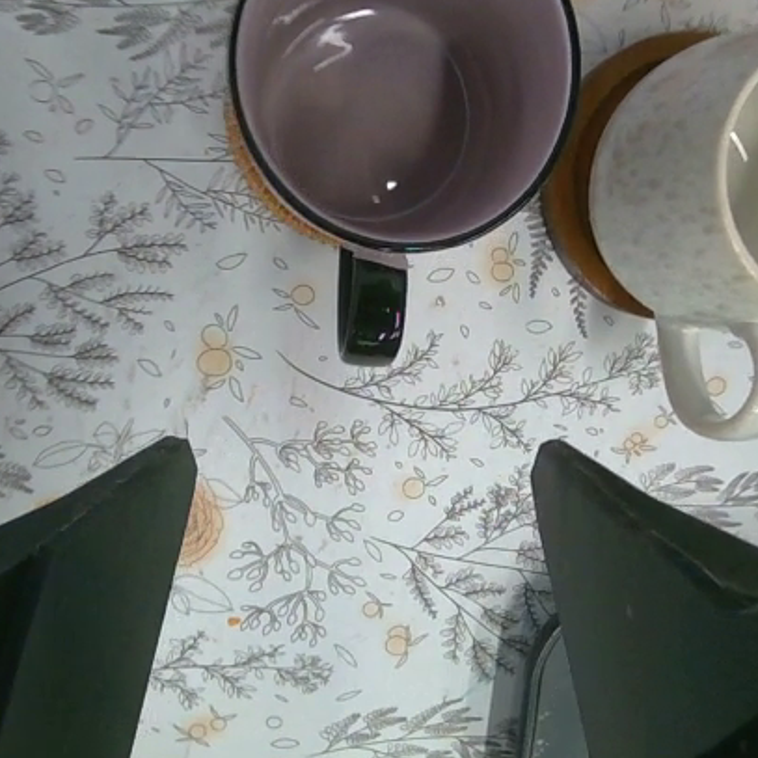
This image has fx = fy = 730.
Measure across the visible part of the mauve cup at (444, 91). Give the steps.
Real span ~ 8.7 cm
Edge pixels: (261, 174), (577, 32)
Apparent span = sqrt((577 - 261)**2 + (174 - 32)**2) = 346 px
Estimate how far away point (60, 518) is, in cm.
9.8
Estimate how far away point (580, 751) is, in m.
0.322
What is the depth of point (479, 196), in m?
0.214
